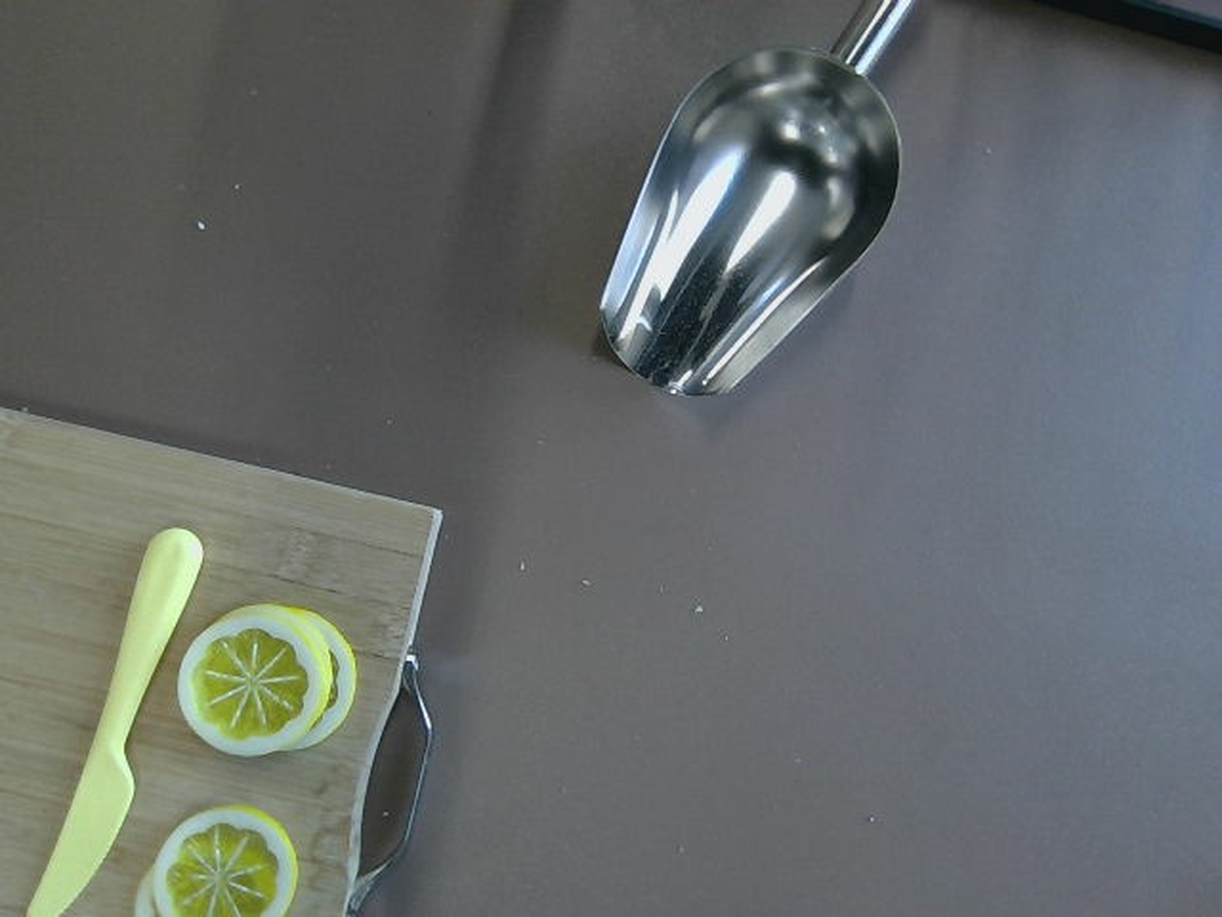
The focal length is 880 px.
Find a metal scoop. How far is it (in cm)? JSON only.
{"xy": [753, 211], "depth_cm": 37.5}
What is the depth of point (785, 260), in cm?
37.3
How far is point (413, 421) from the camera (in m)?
0.391
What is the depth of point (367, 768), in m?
0.376
